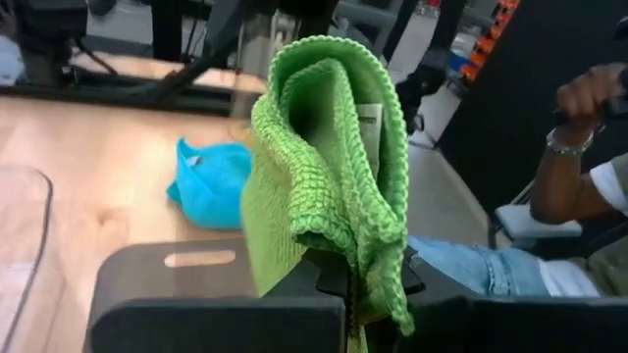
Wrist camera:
| the green towel at pixel (342, 249) depth (from camera) | 80 mm |
| farther target (the spot at (451, 97), the spot at (80, 209)) | the spot at (451, 97) |
| farther from viewpoint the spot at (78, 241) vs the spot at (425, 166) | the spot at (425, 166) |
| depth to the spot at (9, 145) | 368 mm |
| direct distance the green towel at pixel (342, 249)–the spot at (9, 145) | 469 mm |
| the spot at (101, 253) distance to camera | 308 mm |
| real distance the spot at (80, 209) to the spot at (78, 241) | 43 mm |
